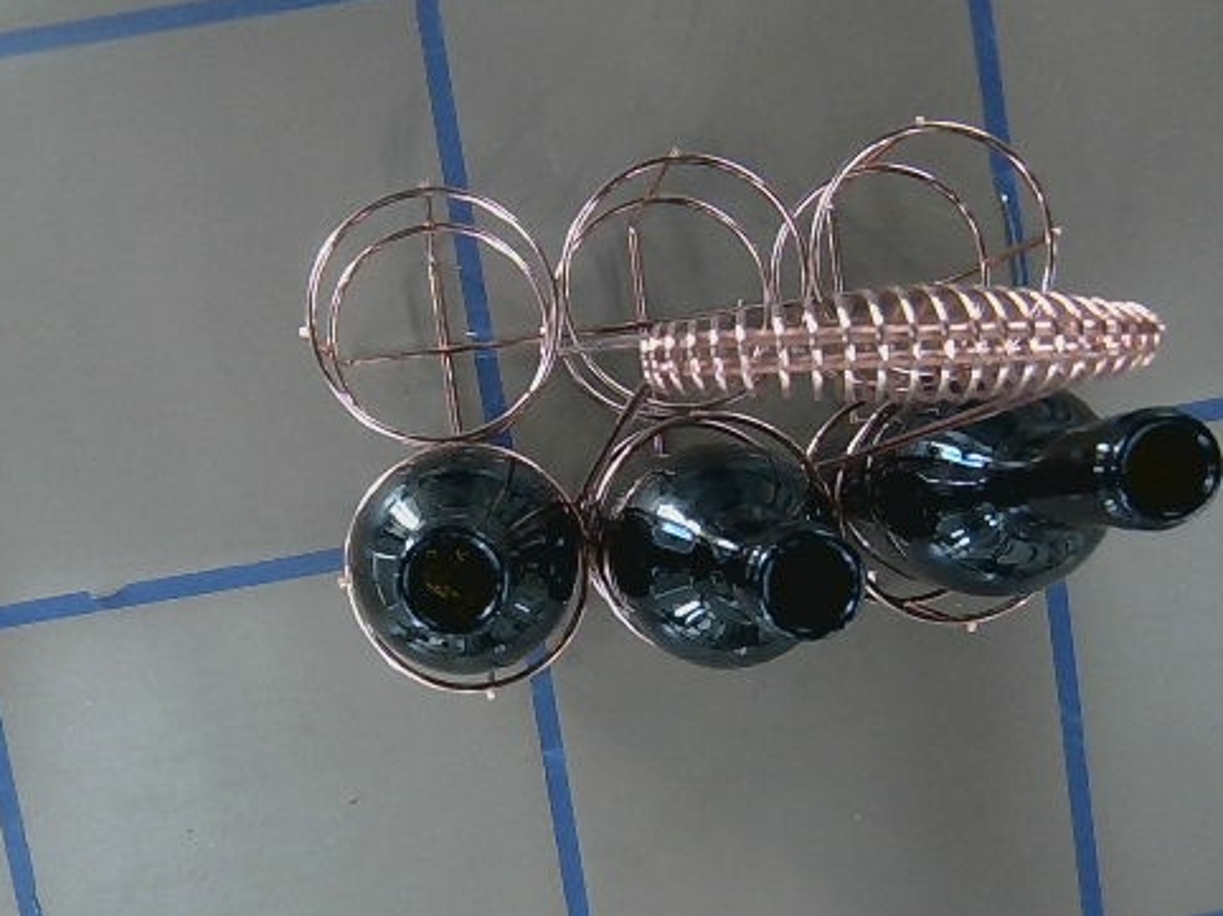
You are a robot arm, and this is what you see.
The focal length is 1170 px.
Prompt: What size is the handle at (x=899, y=348) along its longest edge?
Response: 9.4 centimetres

Prompt: Width of the handle at (x=899, y=348) greater than 3 centimetres?
Response: no

Prompt: between the bottles at (x=732, y=564) and the handle at (x=899, y=348) which is further from camera
Response: the bottles

